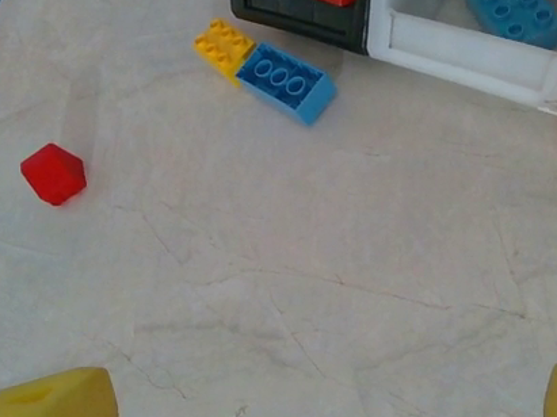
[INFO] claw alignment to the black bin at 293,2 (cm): left by 2.1, up by 3.1
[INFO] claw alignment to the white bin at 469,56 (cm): right by 7.6, up by 1.3
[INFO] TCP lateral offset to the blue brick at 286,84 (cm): left by 2.5
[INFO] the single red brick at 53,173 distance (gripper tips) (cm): 37.5
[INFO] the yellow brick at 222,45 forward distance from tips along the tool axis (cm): 32.6
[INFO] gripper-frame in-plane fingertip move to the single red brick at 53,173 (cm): left by 20.6, down by 9.3
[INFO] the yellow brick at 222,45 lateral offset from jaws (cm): left by 7.4
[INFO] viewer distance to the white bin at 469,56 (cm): 28.0
